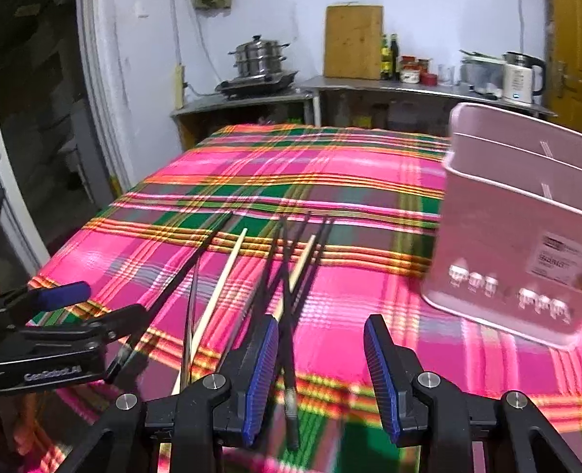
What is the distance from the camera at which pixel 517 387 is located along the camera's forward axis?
0.133m

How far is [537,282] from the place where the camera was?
0.476ft

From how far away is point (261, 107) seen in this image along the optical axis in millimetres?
1376

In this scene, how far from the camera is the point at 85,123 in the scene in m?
1.472

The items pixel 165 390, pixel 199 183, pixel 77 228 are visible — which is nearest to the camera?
pixel 165 390

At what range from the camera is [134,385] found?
0.586ft

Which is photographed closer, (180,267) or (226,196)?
(180,267)

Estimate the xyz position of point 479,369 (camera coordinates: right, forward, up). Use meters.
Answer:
(0.121, 0.152, -0.086)

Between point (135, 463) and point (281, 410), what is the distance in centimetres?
12.4

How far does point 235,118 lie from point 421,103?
97.2 centimetres

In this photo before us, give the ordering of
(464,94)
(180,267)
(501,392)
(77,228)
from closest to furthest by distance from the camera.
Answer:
(501,392)
(180,267)
(464,94)
(77,228)

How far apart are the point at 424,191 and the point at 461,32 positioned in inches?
57.93

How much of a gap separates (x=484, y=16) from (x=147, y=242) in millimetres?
1802

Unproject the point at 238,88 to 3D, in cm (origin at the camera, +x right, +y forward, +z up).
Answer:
(-25.5, 126.1, 68.7)

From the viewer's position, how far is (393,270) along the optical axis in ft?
0.797

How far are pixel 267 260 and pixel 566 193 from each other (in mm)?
250

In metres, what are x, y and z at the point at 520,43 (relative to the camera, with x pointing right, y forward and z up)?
(1.206, 1.008, 1.091)

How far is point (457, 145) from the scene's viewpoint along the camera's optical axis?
0.564ft

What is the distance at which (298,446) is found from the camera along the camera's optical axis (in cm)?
13.6

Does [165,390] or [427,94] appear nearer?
[165,390]

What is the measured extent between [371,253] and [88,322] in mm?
231

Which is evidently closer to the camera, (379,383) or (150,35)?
(379,383)

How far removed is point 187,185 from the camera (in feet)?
1.476
